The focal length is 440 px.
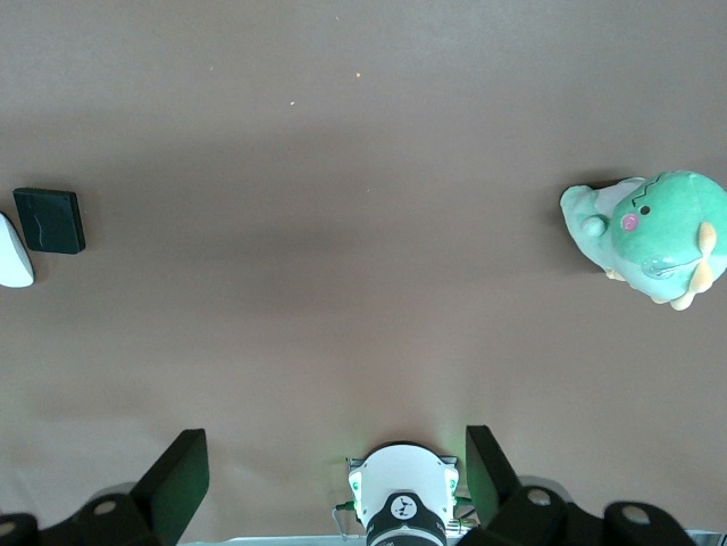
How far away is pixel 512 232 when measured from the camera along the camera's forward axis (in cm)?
57.3

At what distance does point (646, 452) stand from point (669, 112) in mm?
545

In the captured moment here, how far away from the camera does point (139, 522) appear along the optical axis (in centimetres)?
9.7

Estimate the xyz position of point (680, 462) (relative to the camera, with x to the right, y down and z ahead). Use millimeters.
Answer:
(530, 316, 733)

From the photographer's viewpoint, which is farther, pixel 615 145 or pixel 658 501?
pixel 658 501

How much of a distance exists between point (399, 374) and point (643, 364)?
366mm

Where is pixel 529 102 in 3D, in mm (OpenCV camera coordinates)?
(189, -199, 505)

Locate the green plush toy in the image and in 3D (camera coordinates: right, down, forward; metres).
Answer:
(653, 234), at (0.263, -0.036, 0.398)

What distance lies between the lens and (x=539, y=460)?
0.74 metres

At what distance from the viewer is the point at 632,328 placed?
24.71 inches

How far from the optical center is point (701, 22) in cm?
46.5

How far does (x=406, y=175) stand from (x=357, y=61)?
0.14 meters

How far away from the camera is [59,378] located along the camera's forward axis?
2.313 ft

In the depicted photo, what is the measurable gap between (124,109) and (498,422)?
2.277 feet

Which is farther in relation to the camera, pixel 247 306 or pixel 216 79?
pixel 247 306

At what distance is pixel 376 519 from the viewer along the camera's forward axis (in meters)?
0.65

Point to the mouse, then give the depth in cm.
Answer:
(15, 255), 59.7 cm

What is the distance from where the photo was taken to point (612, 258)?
461 mm

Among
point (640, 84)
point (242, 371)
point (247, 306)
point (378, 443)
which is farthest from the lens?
point (378, 443)
